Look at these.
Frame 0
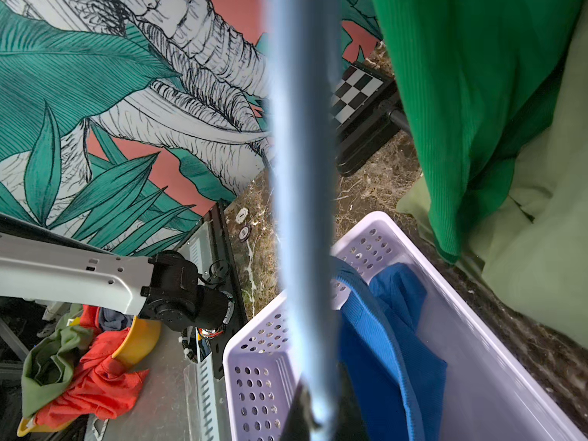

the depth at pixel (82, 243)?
around 670mm
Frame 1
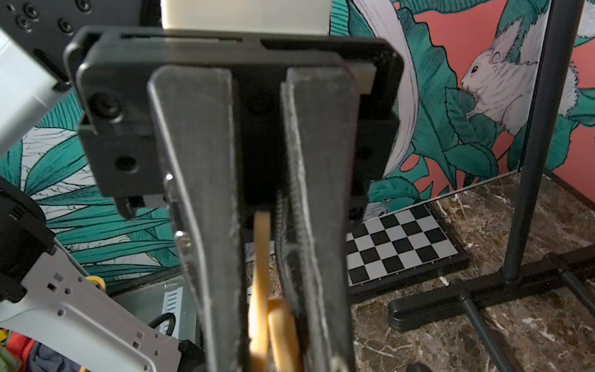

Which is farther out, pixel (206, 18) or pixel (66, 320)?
pixel (66, 320)
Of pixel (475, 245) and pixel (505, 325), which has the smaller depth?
pixel (505, 325)
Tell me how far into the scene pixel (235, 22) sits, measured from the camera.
around 114mm
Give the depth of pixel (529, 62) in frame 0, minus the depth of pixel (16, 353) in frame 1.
-367mm
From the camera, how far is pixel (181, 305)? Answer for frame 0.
around 393mm
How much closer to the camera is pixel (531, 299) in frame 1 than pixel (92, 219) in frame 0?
133mm
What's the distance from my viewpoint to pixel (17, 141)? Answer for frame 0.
around 524mm
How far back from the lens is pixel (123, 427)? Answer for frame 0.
around 531mm
